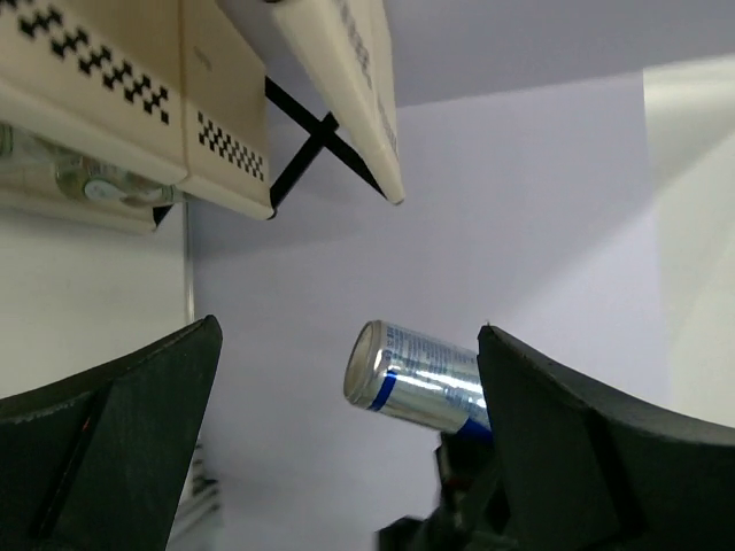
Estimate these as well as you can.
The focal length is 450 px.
How far back from the lens is the spot at (38,327)?

Maybe 53.4 centimetres.

Is the spot at (462,404) located more distant from the camera compared to the spot at (518,507)?

yes

Of the two, the spot at (632,56) and the spot at (241,445), which is closest to the camera?

That's the spot at (632,56).

